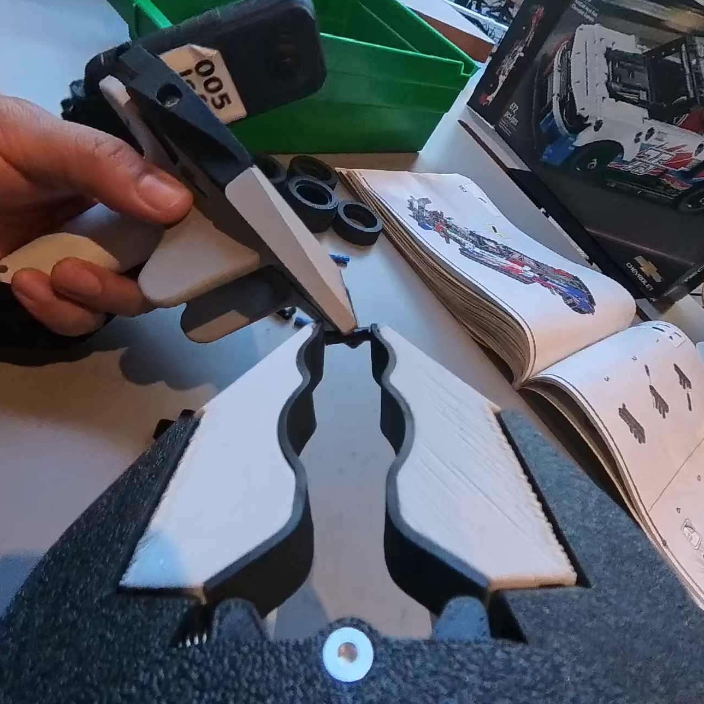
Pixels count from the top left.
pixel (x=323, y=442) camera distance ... 23.6 cm
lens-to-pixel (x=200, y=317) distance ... 18.4 cm
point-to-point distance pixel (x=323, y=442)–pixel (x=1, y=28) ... 42.7 cm
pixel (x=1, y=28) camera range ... 36.7 cm
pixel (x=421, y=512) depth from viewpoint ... 7.3 cm
